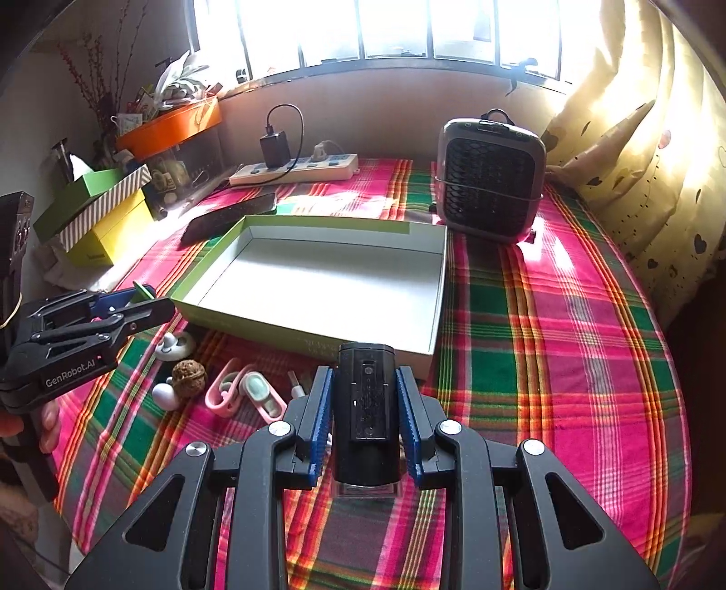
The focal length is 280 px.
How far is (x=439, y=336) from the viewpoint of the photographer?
0.215 meters

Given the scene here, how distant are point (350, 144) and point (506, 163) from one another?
427mm

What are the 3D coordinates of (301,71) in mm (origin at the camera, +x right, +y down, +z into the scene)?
(-133, -515, 446)

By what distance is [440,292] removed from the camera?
0.667ft

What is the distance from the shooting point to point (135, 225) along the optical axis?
1.356 ft

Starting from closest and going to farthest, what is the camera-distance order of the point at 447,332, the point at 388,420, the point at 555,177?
the point at 388,420, the point at 447,332, the point at 555,177

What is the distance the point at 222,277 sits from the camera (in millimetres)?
290

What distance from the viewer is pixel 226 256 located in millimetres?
298

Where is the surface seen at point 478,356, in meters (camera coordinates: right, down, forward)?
(0.090, 0.041, 0.199)

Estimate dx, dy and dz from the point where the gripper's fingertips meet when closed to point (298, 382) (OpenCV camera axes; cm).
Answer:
(-4.4, 1.7, 5.2)

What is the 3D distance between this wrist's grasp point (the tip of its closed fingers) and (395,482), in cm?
5.4

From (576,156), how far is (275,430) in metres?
0.573

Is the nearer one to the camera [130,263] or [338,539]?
[338,539]

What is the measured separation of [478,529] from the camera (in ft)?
0.131

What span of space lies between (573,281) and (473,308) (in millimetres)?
138

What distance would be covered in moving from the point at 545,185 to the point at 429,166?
0.235 m

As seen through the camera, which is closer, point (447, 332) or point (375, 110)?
point (447, 332)

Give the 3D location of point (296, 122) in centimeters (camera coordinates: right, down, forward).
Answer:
(-14.8, -41.9, 53.3)

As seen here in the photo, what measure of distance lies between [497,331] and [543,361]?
4.9 cm

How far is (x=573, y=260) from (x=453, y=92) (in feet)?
1.323

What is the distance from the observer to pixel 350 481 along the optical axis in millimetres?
82

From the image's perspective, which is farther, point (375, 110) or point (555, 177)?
point (375, 110)

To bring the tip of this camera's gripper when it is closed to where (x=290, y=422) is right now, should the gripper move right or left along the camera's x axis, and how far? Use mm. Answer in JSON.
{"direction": "left", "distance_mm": 23}

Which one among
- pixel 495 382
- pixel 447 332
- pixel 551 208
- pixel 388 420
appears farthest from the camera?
pixel 551 208

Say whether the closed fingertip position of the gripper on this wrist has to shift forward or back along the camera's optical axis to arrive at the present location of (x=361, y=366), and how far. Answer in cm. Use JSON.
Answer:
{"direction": "back", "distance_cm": 2.1}

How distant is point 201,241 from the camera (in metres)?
0.360

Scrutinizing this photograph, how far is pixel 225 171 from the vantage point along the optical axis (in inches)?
24.18
